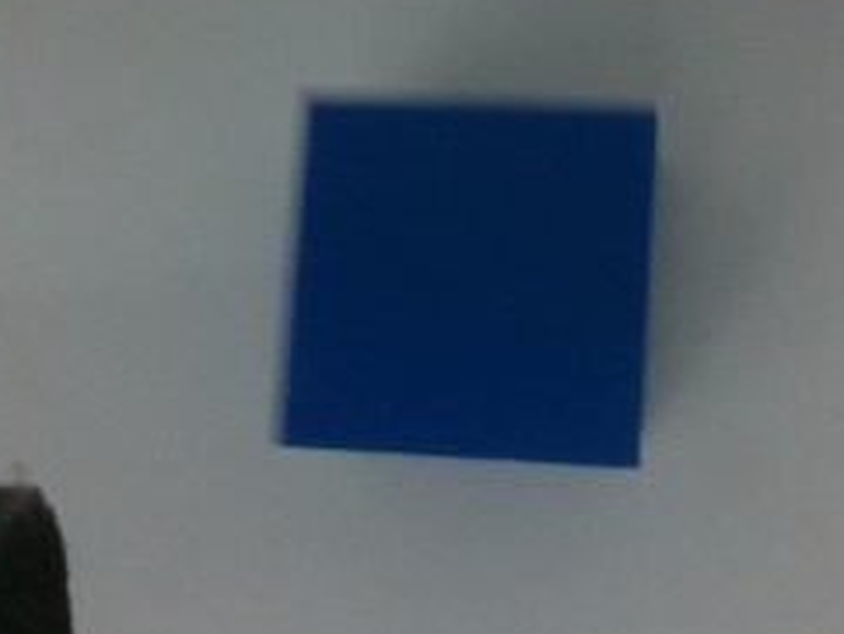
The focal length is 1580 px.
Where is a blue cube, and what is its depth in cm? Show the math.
Position in the image: (478, 204)
Edges: (296, 270), (646, 289)
Span in the image = √((646 − 296)² + (289 − 270)²) = 351 px
Real span ≈ 4.8 cm
Distance = focal length × real span / span in the image = 1580 × 4.8 / 351 = 21.6 cm
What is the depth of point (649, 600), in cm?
25.9
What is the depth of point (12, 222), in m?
0.276
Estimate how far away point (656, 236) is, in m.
0.265
